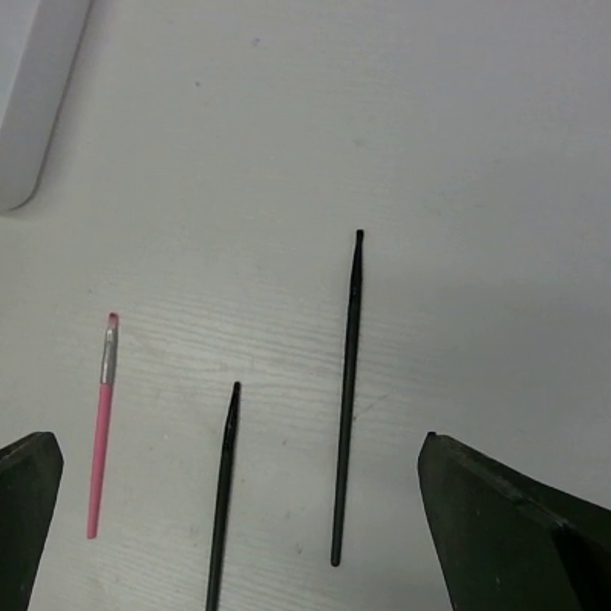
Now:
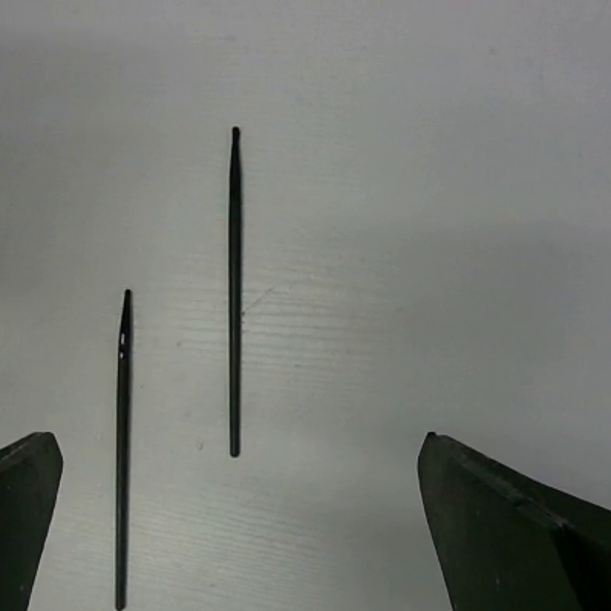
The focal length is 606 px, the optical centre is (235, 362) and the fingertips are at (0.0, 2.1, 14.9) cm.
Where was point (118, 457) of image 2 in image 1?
[213, 551]
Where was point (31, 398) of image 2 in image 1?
[127, 481]
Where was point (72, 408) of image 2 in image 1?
[169, 496]
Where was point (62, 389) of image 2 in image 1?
[160, 477]
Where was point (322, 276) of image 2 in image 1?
[438, 388]
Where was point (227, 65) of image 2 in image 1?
[356, 168]
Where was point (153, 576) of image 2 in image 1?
out of view
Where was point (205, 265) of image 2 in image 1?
[320, 365]
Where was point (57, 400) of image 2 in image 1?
[153, 487]
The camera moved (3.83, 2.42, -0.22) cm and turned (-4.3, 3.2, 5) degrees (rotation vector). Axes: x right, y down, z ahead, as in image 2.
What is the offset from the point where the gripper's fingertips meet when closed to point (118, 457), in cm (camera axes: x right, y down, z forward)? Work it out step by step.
Same point in image 1: (213, 551)
Lens distortion: small
With the camera's turn undone = (213, 551) rotated by (4.3, -3.2, -5) degrees = (194, 505)
Disparity in x = 194 - 118 = 76 px
Pixels from centre = 194 - 235 = -41 px
Depth = (focal length * move right - pixels from centre * move ahead) / disparity = (606 * 3.83 - (-41) * (-0.22)) / 76 = (2320.98 - 9.02) / 76 = 2311.96 / 76 = 30.4 cm
Right of the camera = (x - centre x) * depth / focal length = (118 - 235) * 30.4 / 606 = -5.9 cm
Down from the camera = (y - centre y) * depth / focal length = (457 - 362) * 30.4 / 606 = 4.8 cm
Offset = (right, down, depth) - fingertips = (-5.9, 4.8, 30.4) - (0.0, 2.1, 14.9) = (-5.9, 2.7, 15.5) cm
Would closing now pinch that exact spot? no
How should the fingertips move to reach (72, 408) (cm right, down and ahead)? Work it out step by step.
Same point in image 1: (169, 496)
Lens distortion: small
With the camera's turn undone = (169, 496) rotated by (4.3, -3.2, -5) degrees = (146, 456)
Disparity in x = 146 - 72 = 74 px
Pixels from centre = 146 - 235 = -89 px
Depth = (focal length * move right - pixels from centre * move ahead) / disparity = (606 * 3.83 - (-89) * (-0.22)) / 74 = (2320.98 - 19.58) / 74 = 2301.4 / 74 = 31.1 cm
Right of the camera = (x - centre x) * depth / focal length = (72 - 235) * 31.1 / 606 = -8.4 cm
Down from the camera = (y - centre y) * depth / focal length = (408 - 362) * 31.1 / 606 = 2.4 cm
Offset = (right, down, depth) - fingertips = (-8.4, 2.4, 31.1) - (0.0, 2.1, 14.9) = (-8.4, 0.3, 16.2) cm
Would closing now pinch that exact spot? no
